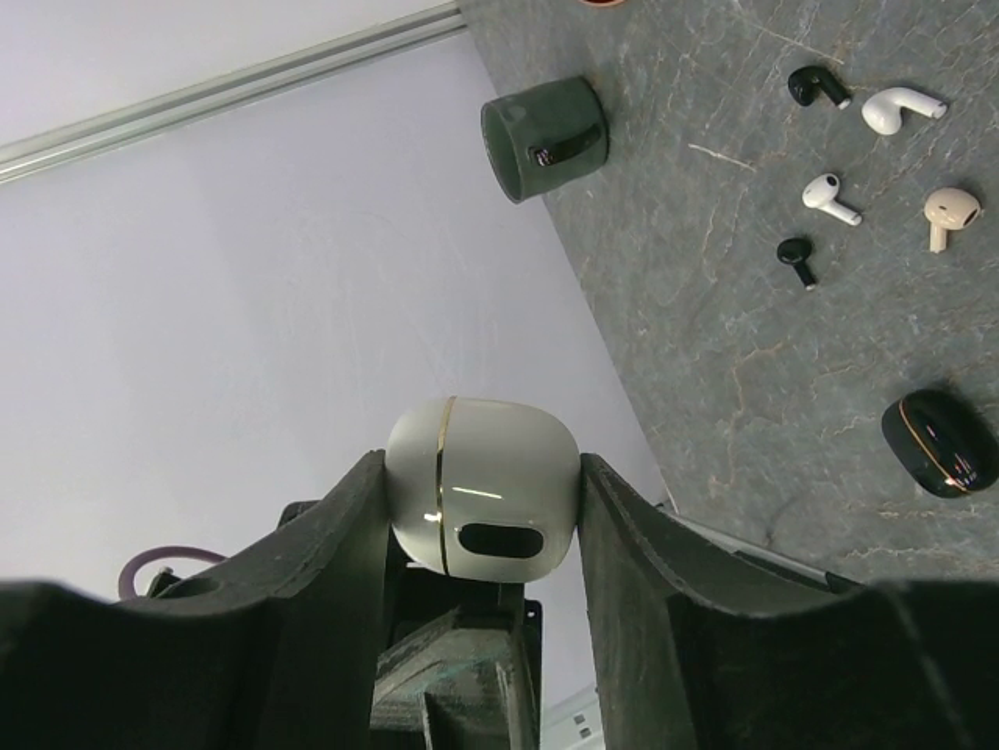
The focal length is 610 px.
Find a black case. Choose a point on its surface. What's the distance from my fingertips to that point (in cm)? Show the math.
Where the fingertips would meet: at (488, 461), depth ≈ 14.9 cm
Black case: at (940, 442), depth ≈ 28.5 cm
Ahead = object depth - fingertip depth = 28.5 - 14.9 = 13.6 cm
Right of the fingertips ≈ 21.2 cm
Down from the fingertips ≈ 1.1 cm
Straight-line distance = √(ahead² + right² + down²) = √(13.6² + 21.2² + 1.1²) = 25.2 cm
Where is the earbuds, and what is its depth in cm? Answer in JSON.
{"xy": [828, 197], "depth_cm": 30.9}
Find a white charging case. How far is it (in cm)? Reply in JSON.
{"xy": [470, 500], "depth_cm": 12.9}
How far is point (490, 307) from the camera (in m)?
0.822
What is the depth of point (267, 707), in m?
0.061
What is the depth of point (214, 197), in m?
0.792
